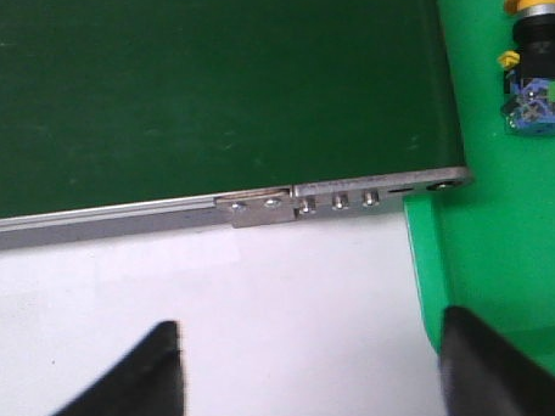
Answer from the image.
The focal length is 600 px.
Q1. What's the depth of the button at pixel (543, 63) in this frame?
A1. 31.3cm

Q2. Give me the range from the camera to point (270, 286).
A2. 32.8cm

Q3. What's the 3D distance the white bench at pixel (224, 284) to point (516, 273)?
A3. 15.8cm

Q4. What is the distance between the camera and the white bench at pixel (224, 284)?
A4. 32.9cm

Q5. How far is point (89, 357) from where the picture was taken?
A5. 32.7cm

